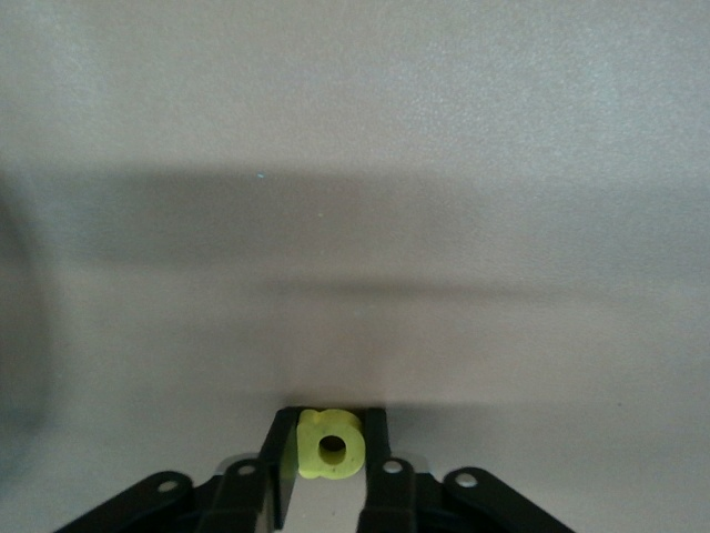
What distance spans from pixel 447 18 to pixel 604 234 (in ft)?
0.264

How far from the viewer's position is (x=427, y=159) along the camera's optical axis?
5.13 inches

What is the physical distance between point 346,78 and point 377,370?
0.309 feet

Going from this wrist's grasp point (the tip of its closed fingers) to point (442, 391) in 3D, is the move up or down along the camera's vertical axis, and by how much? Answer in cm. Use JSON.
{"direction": "up", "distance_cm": 2.0}

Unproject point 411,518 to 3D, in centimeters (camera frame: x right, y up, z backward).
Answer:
(1.1, -5.2, -9.0)

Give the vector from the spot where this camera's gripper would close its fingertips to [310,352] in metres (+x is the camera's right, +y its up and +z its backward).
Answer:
(-0.006, 0.034, 0.016)

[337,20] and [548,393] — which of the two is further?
[548,393]

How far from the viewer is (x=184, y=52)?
12.5cm

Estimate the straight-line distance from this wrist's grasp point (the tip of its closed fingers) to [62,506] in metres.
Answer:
0.111

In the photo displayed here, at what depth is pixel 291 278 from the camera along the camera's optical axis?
0.463 ft

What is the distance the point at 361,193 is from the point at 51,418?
0.141m

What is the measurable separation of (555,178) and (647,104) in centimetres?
3.2

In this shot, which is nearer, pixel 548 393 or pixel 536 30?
pixel 536 30

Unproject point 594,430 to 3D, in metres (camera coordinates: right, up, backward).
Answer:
(0.084, -0.057, -0.152)

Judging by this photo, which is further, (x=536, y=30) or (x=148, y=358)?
(x=148, y=358)

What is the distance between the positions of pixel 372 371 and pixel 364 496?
0.053m

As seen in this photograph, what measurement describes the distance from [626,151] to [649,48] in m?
0.028

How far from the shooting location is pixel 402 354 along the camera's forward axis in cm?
14.7

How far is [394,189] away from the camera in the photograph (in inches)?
5.23

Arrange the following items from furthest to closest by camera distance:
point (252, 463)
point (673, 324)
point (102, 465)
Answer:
point (102, 465)
point (673, 324)
point (252, 463)

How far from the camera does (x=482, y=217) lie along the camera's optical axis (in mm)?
134

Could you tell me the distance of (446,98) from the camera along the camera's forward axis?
12.6cm

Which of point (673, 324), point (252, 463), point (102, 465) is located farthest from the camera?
point (102, 465)

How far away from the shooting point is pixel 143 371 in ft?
0.498

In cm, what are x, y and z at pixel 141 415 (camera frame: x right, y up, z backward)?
(-8.0, -5.3, -15.7)

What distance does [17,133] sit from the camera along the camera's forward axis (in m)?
0.132

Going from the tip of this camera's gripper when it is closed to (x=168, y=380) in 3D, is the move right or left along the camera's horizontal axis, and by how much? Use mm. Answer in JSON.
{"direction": "left", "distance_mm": 58}
